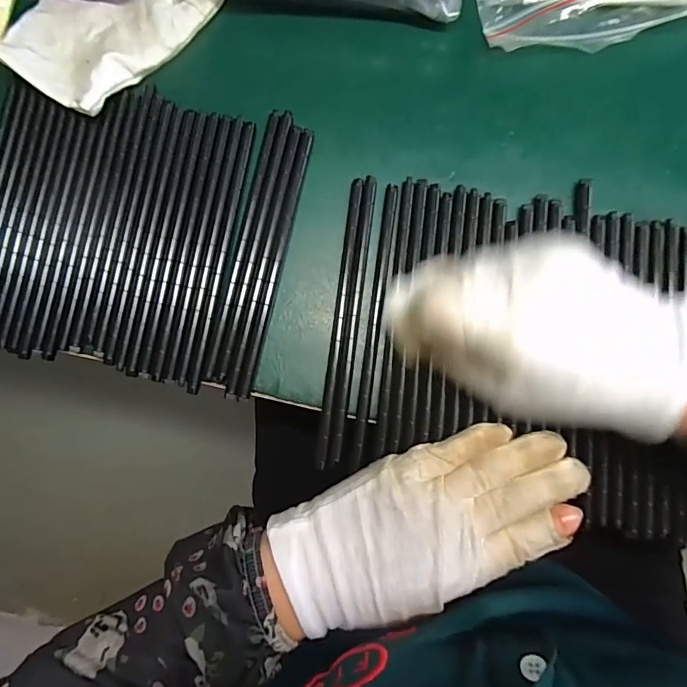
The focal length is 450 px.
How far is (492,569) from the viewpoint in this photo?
9.27 inches

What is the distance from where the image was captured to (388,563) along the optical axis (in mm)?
227

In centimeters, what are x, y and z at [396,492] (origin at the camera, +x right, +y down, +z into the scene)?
(2.6, 7.5, 23.5)

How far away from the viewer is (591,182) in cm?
27.0

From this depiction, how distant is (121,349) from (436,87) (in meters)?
0.27

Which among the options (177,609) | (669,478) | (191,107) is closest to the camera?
(177,609)

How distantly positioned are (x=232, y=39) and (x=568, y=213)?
0.811 ft

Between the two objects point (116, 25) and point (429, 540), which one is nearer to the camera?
point (429, 540)

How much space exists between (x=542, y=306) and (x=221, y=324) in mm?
175

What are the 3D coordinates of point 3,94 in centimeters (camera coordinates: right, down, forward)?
(-23.5, -17.2, 28.7)

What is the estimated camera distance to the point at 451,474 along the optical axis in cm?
24.5

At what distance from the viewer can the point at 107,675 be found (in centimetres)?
21.4

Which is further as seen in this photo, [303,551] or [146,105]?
[146,105]

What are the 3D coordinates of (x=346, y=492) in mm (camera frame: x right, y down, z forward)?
(1, 79, 245)

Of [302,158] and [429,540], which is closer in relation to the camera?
[429,540]

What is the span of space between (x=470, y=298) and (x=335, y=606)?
0.531 feet

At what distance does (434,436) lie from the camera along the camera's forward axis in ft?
0.86

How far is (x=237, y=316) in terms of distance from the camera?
10.64 inches

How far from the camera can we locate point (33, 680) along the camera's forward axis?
0.22m

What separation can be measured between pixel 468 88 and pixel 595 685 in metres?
0.32

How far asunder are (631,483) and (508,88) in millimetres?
245

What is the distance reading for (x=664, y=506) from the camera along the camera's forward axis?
255 millimetres

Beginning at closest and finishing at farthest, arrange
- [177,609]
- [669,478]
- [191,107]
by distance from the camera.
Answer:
[177,609] → [669,478] → [191,107]
